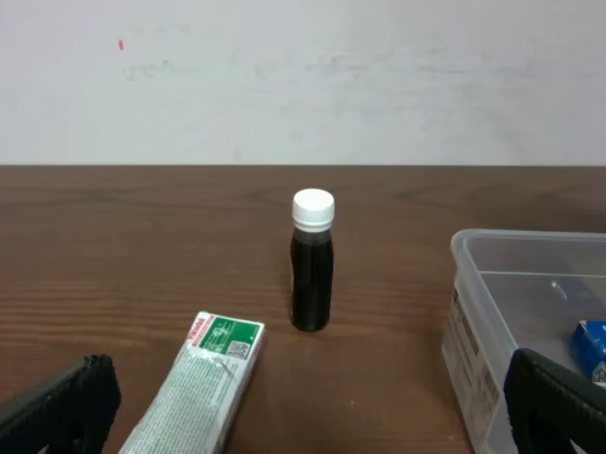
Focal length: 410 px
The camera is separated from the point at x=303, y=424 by 0.27 m.
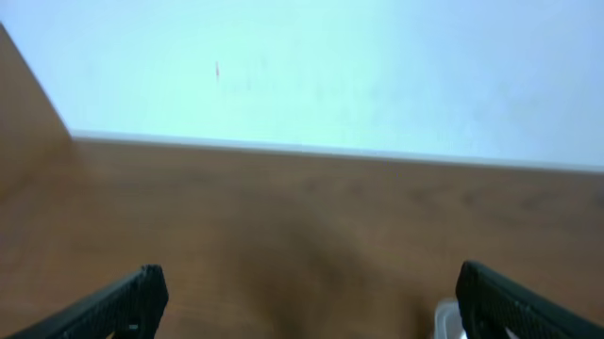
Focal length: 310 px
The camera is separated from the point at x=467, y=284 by 0.09 m.
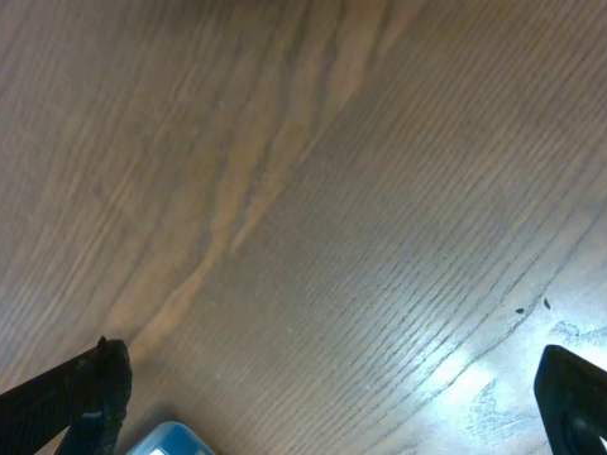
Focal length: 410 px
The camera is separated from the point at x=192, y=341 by 0.30 m.
